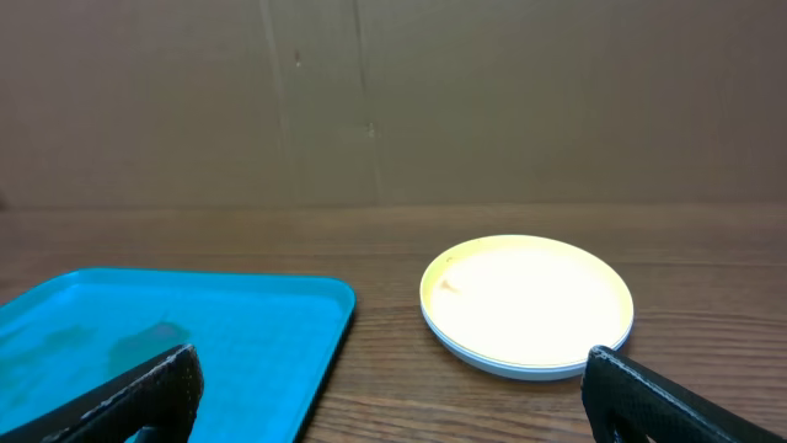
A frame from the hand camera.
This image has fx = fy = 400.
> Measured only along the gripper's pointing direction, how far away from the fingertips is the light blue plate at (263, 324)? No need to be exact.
25 cm
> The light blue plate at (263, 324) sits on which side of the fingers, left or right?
Left
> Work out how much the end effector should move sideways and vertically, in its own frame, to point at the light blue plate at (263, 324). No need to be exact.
13 cm left / 19 cm down
